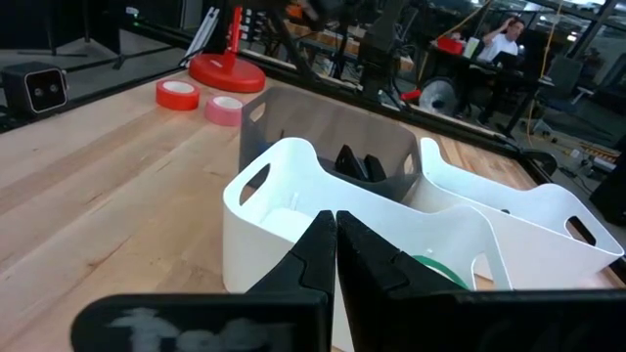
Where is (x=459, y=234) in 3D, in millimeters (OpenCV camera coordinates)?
(132, 51, 283)

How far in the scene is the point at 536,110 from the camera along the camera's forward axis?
3820 millimetres

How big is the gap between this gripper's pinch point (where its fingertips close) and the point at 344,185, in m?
0.20

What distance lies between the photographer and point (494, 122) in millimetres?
3778

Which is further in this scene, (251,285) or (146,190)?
(146,190)

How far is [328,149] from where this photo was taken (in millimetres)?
447

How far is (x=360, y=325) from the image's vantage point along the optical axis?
0.254 ft

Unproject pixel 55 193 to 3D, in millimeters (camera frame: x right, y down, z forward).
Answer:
(-222, 14, 271)

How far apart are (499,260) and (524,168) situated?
1.814 feet

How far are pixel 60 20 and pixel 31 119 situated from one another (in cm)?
296.6

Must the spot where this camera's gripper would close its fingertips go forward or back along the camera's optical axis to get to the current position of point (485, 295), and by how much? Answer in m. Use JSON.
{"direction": "back", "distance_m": 0.073}

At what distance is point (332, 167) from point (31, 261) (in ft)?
1.04

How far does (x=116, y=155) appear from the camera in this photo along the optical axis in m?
0.34

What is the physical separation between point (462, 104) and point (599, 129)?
5.631ft

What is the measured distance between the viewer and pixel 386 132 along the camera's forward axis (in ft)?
1.37

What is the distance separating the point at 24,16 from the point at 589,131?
5.65 meters

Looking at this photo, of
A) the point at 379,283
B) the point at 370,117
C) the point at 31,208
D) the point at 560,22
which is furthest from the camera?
the point at 560,22

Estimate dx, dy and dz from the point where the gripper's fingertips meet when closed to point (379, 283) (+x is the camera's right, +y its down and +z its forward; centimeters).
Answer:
(0.3, 0.3, -4.6)

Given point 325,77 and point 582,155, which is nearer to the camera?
point 325,77

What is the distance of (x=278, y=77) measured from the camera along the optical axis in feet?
2.39

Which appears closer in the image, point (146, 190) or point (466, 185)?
point (146, 190)

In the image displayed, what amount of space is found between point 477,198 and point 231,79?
45.1cm

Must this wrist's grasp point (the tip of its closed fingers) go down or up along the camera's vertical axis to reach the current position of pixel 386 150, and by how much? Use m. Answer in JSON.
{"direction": "up", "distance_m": 0.054}

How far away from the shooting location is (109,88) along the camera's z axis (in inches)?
18.22

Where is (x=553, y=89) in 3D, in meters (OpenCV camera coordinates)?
(2.825, -1.024, 3.675)

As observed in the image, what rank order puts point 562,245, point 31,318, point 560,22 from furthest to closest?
point 560,22
point 562,245
point 31,318

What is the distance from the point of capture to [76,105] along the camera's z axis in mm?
397
